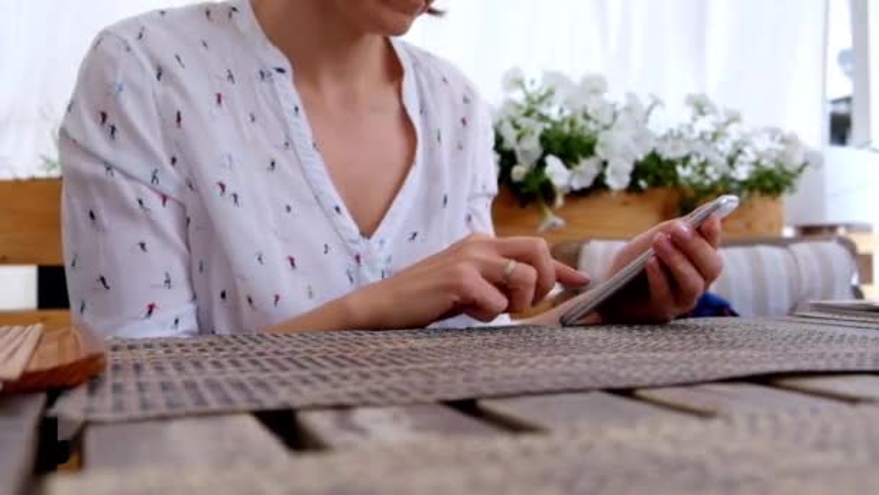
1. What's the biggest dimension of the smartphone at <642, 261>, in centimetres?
Best guess, 16.1 cm.
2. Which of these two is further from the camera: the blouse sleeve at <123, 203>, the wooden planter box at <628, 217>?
The wooden planter box is the more distant one.
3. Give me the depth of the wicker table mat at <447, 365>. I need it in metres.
The wicker table mat at <447, 365> sits about 0.873 m away.
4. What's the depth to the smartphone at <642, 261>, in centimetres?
112.6 cm, roughly.
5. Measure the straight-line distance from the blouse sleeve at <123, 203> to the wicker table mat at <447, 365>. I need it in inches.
17.9 in or so.
